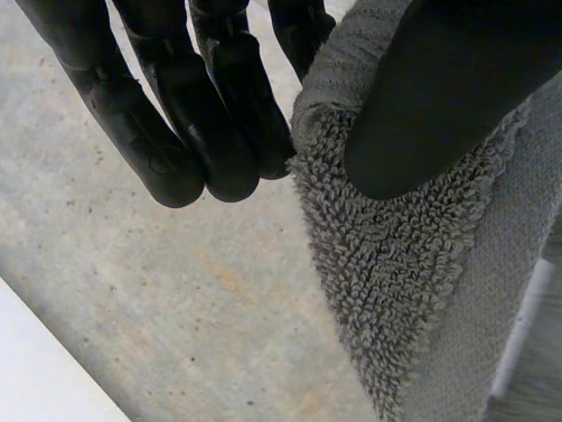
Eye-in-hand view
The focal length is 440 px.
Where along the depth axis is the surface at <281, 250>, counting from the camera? Approximately 22.1 inches.
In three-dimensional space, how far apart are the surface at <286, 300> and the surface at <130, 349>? Approximately 8.7 inches.
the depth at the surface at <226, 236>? Approximately 22.8 inches.
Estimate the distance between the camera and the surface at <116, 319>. Approximately 23.4 inches.
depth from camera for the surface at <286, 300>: Approximately 21.7 inches.
